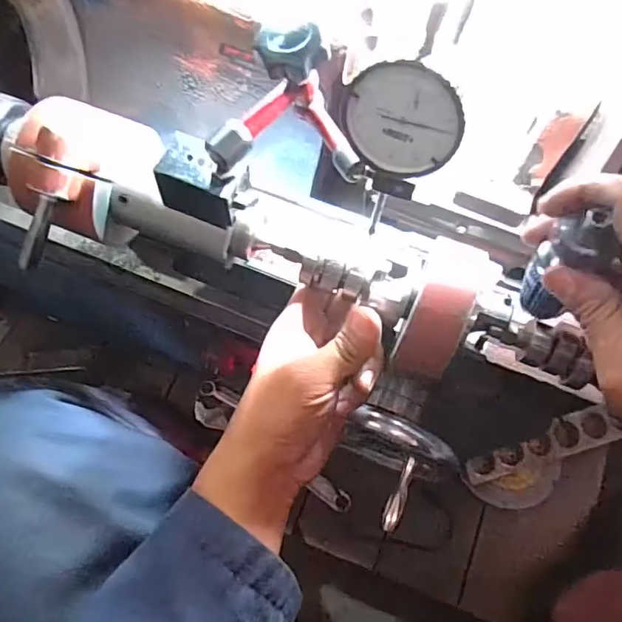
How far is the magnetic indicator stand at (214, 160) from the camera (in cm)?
28.9
